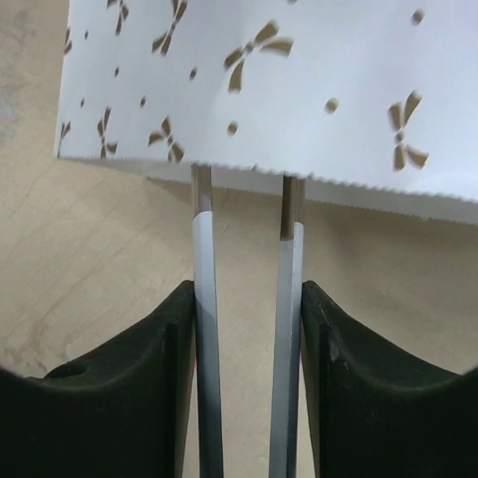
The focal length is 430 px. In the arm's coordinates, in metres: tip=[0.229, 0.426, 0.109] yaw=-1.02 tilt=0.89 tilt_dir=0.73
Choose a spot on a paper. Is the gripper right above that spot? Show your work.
Paper: at (464, 112)
Where the gripper would land: (288, 269)
Error right in the image ≈ 0.061 m
Error up in the image ≈ 0.048 m
Image right, in the arm's axes = (cos(yaw), sin(yaw)) = (cos(-1.02), sin(-1.02)) = (0.523, -0.852)
Image up, in the arm's axes = (-sin(yaw), cos(yaw)) = (0.852, 0.523)
Move = error right × image right + error up × image up = 0.061 × (0.523, -0.852) + 0.048 × (0.852, 0.523) = (0.073, -0.027) m
New position = tip + move = (0.229, 0.426) + (0.073, -0.027) = (0.302, 0.399) m
Distance to move = √(0.073² + (-0.027)²) = 0.078 m
Lined up (within 0.02 m)? 0.078 ≥ 0.02, so no
